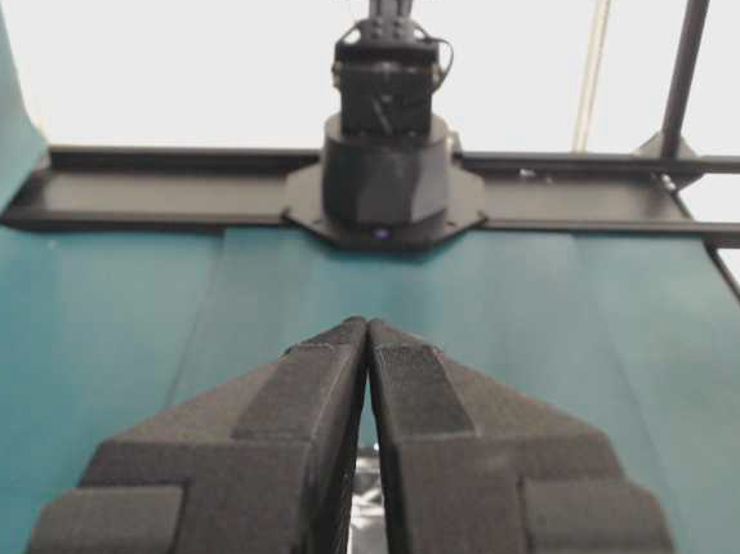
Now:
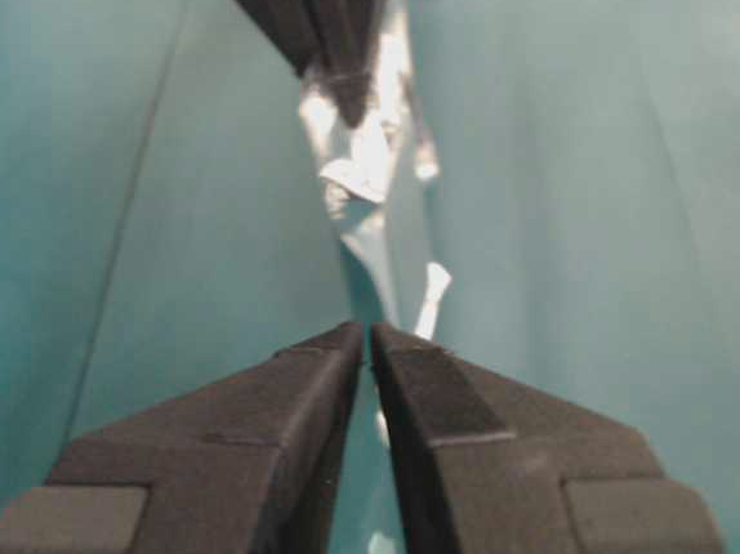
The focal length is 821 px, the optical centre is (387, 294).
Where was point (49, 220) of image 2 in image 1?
[91, 425]
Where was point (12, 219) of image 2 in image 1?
[58, 424]
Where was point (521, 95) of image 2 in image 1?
[500, 326]
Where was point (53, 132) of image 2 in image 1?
[99, 356]
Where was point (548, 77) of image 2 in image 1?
[523, 312]
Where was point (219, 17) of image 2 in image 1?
[244, 270]
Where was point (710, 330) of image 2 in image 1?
[678, 509]
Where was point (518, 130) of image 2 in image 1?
[499, 352]
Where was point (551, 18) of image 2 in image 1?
[523, 269]
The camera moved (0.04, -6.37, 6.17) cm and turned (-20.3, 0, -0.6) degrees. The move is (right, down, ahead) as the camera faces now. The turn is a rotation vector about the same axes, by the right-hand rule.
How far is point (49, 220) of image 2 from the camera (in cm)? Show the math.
Match in image 1: (91, 425)
Lens distortion: small
With the camera's turn undone = (91, 425) rotated by (20.3, 0, 0.6) degrees = (89, 128)
Parallax in y = 128 - 220 = -92 px
Pixels from centre = 128 - 294 = -166 px
Depth = (focal length * move down - pixels from centre * move ahead) / parallax = (821 * (-6.37) - (-166) * 6.17) / (-92) = (-5229.77 - (-1024.22)) / (-92) = -4205.55 / (-92) = 45.7 cm
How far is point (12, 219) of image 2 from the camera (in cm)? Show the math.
Match in image 1: (58, 424)
Lens distortion: small
With the camera's turn undone = (58, 424) rotated by (20.3, 0, 0.6) degrees = (56, 126)
Parallax in y = 126 - 219 = -93 px
Pixels from centre = 126 - 294 = -168 px
Depth = (focal length * move down - pixels from centre * move ahead) / parallax = (821 * (-6.37) - (-168) * 6.17) / (-93) = (-5229.77 - (-1036.56)) / (-93) = -4193.21 / (-93) = 45.1 cm
